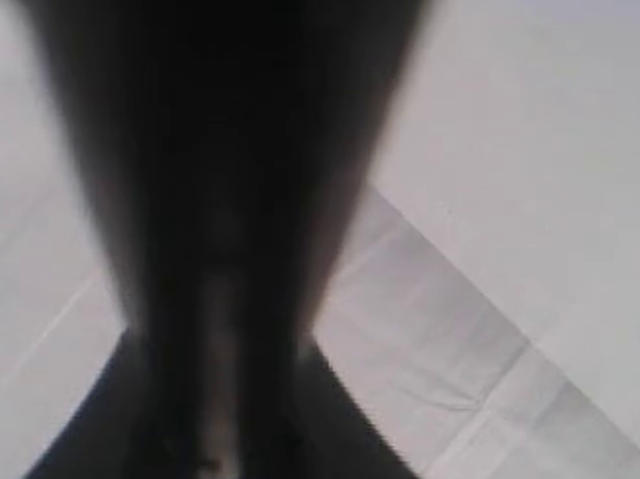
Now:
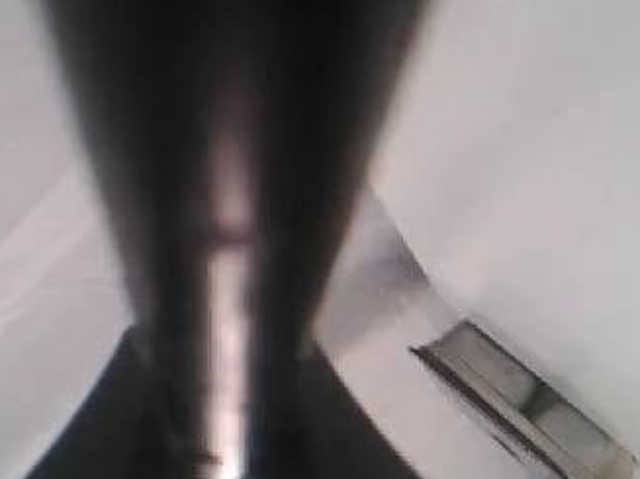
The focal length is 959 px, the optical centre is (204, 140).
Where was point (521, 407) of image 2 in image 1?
out of view
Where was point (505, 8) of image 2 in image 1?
out of view
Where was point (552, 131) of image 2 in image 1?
out of view
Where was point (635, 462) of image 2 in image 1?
out of view
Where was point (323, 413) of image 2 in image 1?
on the gripper
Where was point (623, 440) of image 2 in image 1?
out of view
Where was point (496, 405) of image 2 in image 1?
out of view
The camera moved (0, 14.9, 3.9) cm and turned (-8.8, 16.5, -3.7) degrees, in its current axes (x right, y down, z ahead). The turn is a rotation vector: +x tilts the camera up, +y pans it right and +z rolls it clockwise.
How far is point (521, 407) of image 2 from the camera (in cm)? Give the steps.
Match in image 1: out of view, so can't triangulate
Depth by eye: about 92.9 cm
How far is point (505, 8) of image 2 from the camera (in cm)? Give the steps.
Match in image 1: out of view, so can't triangulate
Depth by eye: about 35.3 cm
